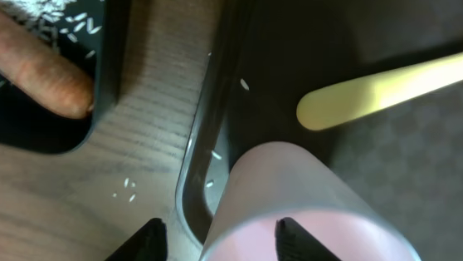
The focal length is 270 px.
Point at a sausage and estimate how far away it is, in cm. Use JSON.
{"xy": [44, 74], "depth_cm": 13.0}
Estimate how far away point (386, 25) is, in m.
0.14
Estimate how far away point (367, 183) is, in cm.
16.5
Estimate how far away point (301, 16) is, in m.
0.14
